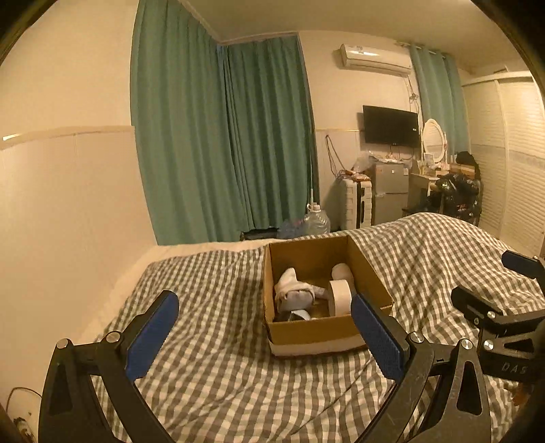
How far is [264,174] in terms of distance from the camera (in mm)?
2388

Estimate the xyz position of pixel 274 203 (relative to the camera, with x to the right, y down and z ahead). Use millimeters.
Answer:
(115, -361, 2472)

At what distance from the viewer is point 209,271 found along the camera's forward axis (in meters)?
0.54

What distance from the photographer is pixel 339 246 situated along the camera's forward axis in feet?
1.46

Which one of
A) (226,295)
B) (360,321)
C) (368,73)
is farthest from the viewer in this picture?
(368,73)

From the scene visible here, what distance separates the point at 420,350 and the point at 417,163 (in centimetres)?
255.1

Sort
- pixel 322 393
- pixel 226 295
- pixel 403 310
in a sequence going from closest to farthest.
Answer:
1. pixel 322 393
2. pixel 403 310
3. pixel 226 295

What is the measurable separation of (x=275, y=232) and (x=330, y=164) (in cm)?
100.6

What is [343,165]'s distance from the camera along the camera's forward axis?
2.15 metres

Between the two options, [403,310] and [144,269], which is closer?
[403,310]

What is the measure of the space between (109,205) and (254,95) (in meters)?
2.13

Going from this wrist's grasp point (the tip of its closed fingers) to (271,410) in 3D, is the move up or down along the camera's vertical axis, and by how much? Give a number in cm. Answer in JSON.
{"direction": "down", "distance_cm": 18.0}

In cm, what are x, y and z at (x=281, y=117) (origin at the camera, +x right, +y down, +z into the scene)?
(18.9, -129.6, 208.7)

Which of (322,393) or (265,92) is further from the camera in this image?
(265,92)

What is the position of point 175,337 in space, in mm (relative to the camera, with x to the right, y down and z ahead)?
(-154, 181, 309)

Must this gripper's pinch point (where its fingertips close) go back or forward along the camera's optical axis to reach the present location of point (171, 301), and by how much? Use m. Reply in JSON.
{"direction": "back", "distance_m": 0.033}

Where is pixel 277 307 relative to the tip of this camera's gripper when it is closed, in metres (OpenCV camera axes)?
(0.025, 0.107, 0.256)

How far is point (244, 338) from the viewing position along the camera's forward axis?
33.4cm

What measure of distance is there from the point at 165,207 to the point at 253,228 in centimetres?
158.5

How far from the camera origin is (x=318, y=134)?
2099mm

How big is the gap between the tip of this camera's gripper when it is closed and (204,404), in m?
0.19

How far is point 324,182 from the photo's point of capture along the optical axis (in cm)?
227.7

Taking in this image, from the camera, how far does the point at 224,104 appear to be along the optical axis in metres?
2.02

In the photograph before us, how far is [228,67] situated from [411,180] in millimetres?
2524

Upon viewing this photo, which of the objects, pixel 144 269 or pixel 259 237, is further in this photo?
pixel 259 237

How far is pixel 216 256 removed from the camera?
0.63m

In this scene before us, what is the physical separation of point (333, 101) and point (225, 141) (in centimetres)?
130.0
